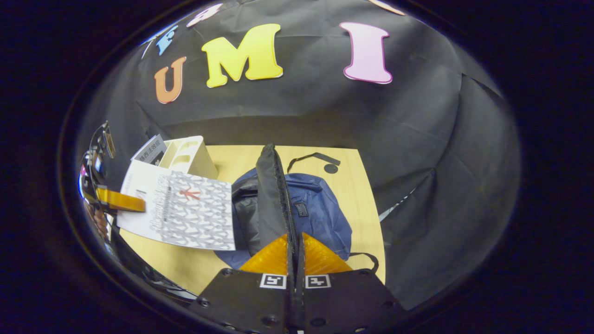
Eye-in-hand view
which one closer to camera, pixel (x=229, y=163) or pixel (x=234, y=197)?
pixel (x=234, y=197)
which one closer to camera, the schoolbag at (x=320, y=215) or pixel (x=319, y=146)?
the schoolbag at (x=320, y=215)
which one closer to camera, pixel (x=334, y=73) or pixel (x=195, y=96)?
pixel (x=334, y=73)
